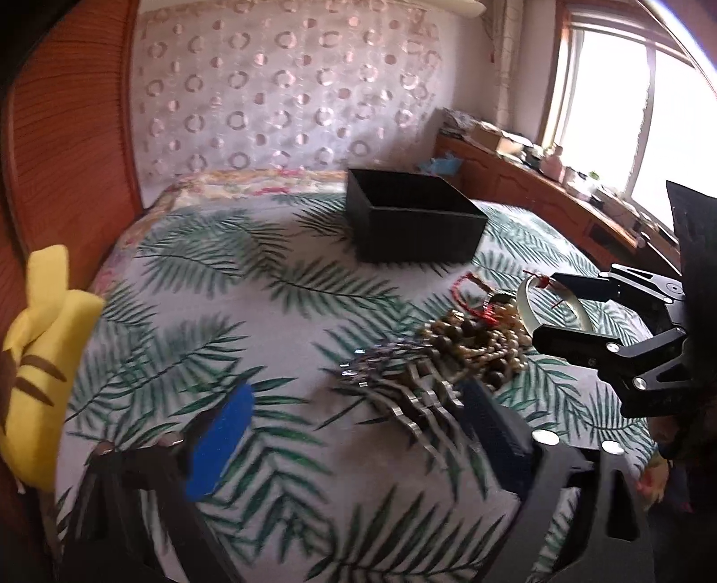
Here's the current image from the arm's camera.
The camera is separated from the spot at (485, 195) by 63.9in.
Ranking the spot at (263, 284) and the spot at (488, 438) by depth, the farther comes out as the spot at (263, 284).
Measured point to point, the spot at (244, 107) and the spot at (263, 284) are 77.6in apart.
